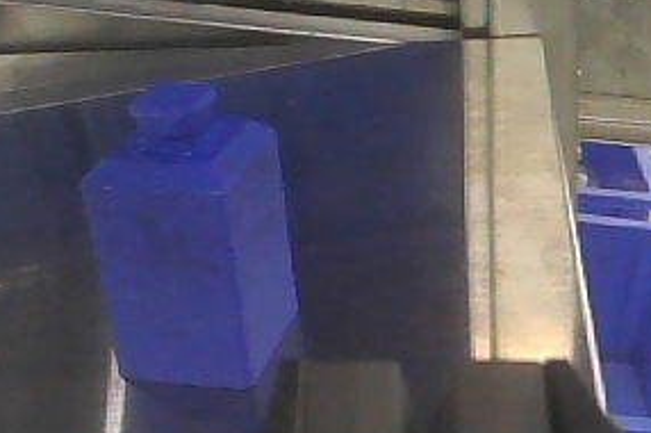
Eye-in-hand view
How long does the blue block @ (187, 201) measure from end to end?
90 millimeters.
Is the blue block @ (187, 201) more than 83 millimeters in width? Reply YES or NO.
NO.
